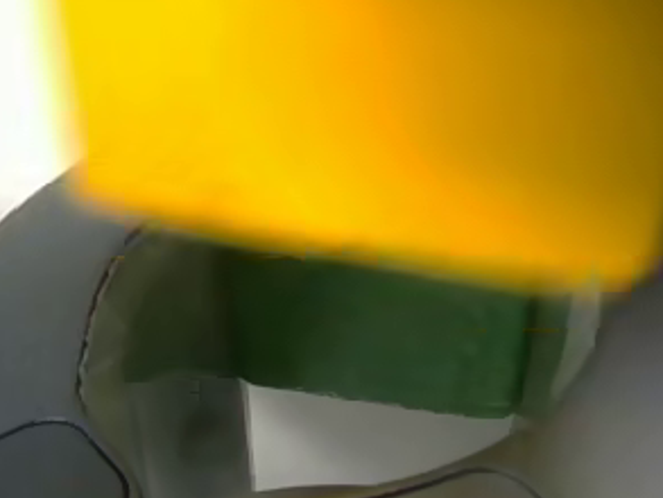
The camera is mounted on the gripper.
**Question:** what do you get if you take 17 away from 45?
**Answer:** you get 28.

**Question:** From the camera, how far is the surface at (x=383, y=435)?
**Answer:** 19.5 cm

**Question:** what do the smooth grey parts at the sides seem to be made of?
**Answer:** probably plastic, but hard to be sure

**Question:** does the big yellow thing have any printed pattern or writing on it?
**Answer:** no, it looks plain, with just a smooth shift in shade across it.

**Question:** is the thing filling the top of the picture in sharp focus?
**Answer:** no, it's very blurry with soft edges.

